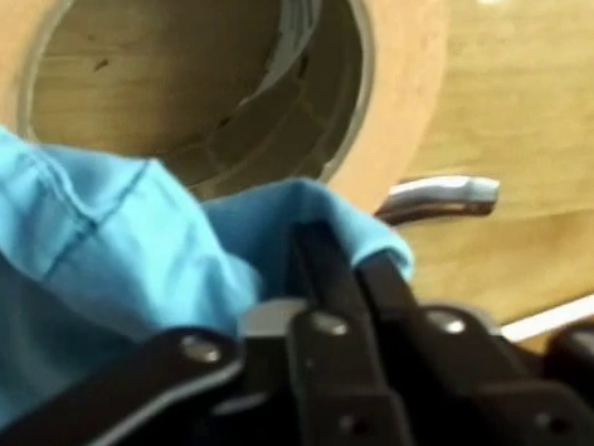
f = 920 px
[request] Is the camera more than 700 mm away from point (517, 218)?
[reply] Nope.
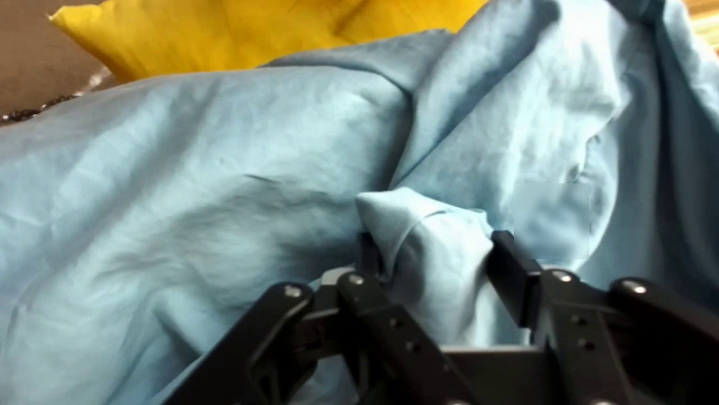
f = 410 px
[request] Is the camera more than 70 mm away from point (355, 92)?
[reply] Yep.
